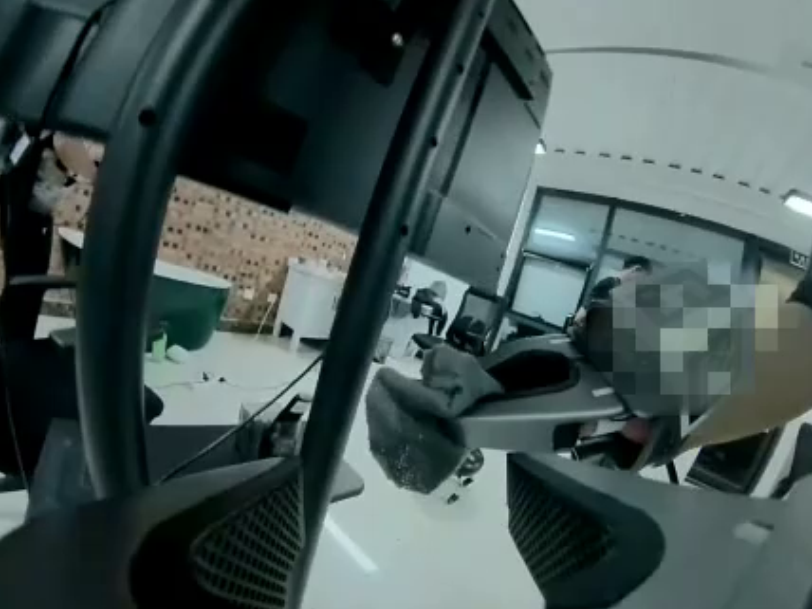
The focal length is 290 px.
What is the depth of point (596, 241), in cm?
300.5
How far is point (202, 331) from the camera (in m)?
1.858
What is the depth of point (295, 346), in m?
2.601
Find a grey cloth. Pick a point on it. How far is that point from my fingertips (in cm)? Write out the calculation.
Where the fingertips would meet: pixel (427, 452), depth ≈ 11.0 cm
Grey cloth: pixel (416, 446), depth ≈ 14.9 cm
Ahead = object depth − fingertip depth = 14.9 − 11.0 = 3.9 cm
Right of the fingertips ≈ -0.3 cm
Down from the fingertips ≈ 1.6 cm
Distance = √(ahead² + right² + down²) = √(3.9² + (-0.3)² + 1.6²) = 4.2 cm
